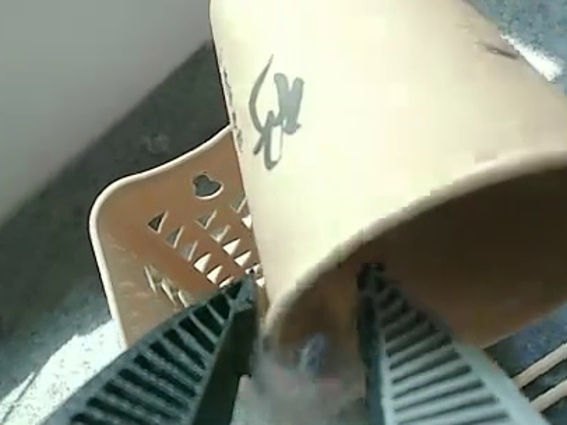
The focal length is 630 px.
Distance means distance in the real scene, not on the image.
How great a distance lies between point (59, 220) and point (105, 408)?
0.362 meters

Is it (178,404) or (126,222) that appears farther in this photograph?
(126,222)

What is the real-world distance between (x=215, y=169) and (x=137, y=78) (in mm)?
236

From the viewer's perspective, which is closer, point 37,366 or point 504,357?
point 504,357

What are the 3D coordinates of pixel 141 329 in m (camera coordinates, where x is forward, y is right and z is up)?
(0.211, -0.047, -0.039)

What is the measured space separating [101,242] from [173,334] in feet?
0.363

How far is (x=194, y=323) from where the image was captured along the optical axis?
11.9cm

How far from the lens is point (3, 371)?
0.392 m

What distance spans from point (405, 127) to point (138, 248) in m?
0.161

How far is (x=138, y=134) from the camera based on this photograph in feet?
1.471

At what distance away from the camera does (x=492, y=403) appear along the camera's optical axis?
9.3 cm

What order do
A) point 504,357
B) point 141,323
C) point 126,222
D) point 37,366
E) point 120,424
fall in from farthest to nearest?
point 37,366 > point 504,357 > point 126,222 > point 141,323 > point 120,424

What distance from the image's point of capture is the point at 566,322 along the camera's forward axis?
1.047 ft

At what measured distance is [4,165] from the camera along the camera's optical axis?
1.384ft

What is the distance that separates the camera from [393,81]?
0.111 m

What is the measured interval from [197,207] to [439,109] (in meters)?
0.164

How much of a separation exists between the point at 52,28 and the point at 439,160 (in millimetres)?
343

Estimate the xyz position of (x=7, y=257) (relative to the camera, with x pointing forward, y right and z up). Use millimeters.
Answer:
(431, -189, -31)

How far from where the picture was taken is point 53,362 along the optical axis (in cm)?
38.6

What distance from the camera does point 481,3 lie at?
416 millimetres

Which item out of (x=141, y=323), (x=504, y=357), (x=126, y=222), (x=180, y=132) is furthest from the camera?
(x=180, y=132)

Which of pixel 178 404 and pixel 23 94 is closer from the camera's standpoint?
pixel 178 404

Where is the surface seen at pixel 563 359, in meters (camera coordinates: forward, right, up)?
(0.311, 0.135, -0.071)
